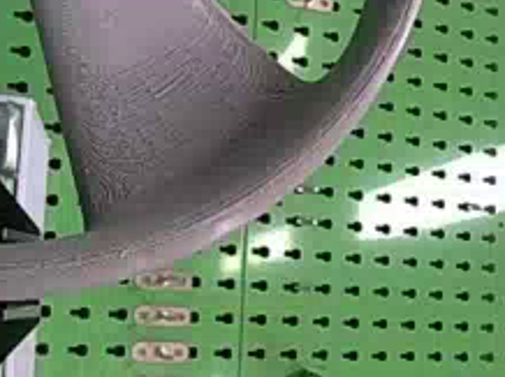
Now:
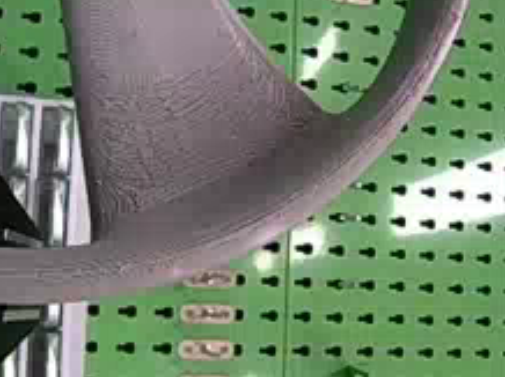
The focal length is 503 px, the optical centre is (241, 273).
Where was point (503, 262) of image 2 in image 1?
[455, 268]
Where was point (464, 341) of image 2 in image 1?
[417, 344]
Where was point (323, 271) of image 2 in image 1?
[279, 274]
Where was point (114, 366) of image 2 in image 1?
[66, 369]
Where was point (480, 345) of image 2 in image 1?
[432, 349]
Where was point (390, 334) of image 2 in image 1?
[345, 337]
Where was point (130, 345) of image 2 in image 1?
[83, 347]
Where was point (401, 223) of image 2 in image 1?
[358, 227]
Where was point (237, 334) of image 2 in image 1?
[192, 336]
